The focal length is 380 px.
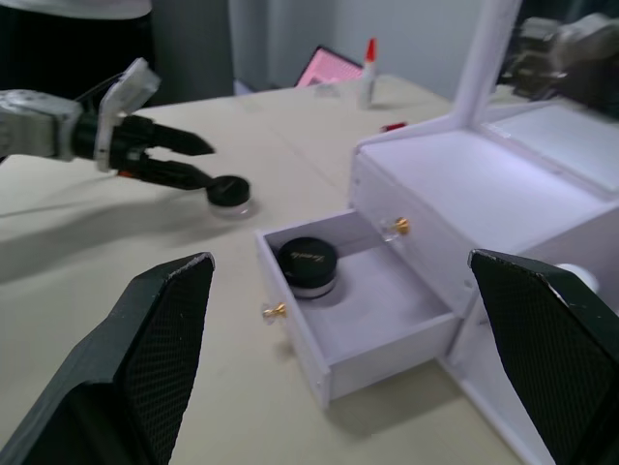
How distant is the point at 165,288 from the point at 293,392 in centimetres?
22.9

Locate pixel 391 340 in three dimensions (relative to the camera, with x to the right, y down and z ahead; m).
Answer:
(0.053, 0.074, 0.250)

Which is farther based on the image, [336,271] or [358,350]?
[336,271]

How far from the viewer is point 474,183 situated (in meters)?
0.284

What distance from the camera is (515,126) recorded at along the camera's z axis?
0.371 m

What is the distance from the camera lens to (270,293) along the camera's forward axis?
0.334m

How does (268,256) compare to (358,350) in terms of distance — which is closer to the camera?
(358,350)

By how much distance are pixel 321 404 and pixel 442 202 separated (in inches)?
6.31

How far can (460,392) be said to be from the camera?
0.919ft

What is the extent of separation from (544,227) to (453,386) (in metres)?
0.133

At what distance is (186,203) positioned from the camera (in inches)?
17.83

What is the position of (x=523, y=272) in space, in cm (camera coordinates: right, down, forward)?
(4.4, 0.9, 7.9)

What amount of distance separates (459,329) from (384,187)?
117 millimetres

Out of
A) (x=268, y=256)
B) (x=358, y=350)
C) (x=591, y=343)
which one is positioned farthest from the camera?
(x=268, y=256)

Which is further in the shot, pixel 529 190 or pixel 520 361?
pixel 529 190

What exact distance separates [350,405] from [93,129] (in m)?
0.344

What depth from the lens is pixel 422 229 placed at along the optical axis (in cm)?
27.0

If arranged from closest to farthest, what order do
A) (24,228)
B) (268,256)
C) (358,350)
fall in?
(358,350) < (268,256) < (24,228)

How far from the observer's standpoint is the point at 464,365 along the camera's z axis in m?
0.273

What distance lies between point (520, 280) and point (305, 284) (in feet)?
0.810

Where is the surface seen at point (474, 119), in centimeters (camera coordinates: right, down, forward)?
(16.0, -10.5, 37.2)

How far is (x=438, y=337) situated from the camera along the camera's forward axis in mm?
270

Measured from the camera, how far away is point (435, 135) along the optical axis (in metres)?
0.355
